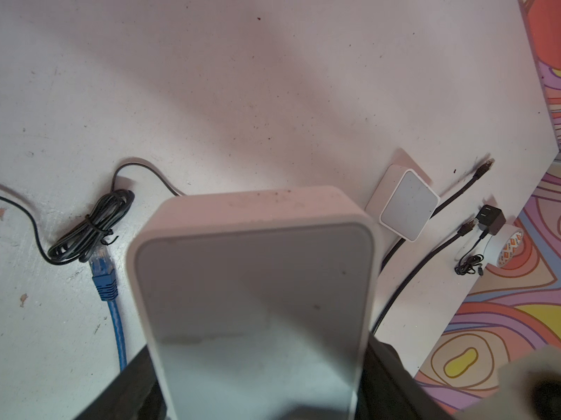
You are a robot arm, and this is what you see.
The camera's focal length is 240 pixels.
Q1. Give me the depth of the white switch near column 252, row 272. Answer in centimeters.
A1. It's about 6.3 cm away.

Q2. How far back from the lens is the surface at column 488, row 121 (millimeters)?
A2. The depth is 379 mm.

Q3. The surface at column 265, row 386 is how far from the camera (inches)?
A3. It's about 3.2 in away.

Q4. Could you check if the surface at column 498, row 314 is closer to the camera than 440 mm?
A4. No.

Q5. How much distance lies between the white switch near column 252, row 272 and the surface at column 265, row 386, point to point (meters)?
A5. Straight line: 0.044 m.

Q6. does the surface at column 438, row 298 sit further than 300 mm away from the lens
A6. Yes.

